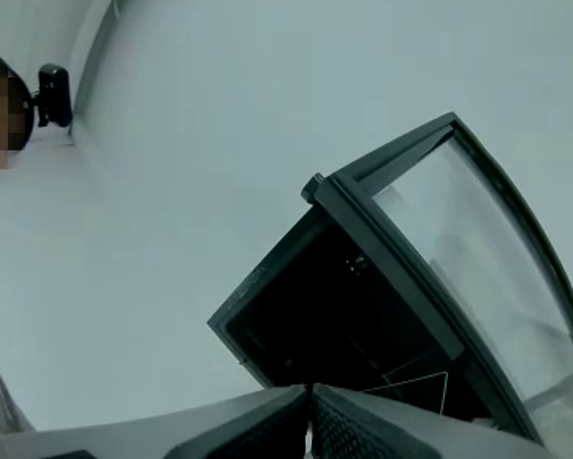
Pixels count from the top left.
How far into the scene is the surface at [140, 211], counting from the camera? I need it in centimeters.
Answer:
110.0 centimeters.
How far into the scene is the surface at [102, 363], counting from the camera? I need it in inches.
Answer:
27.6 inches.
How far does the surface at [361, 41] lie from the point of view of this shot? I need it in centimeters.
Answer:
58.5 centimeters.
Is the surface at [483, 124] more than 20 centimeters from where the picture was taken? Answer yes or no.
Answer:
Yes.
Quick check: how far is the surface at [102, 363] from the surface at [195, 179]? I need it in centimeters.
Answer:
78.6 centimeters.
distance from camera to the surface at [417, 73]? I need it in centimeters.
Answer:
53.7 centimeters.
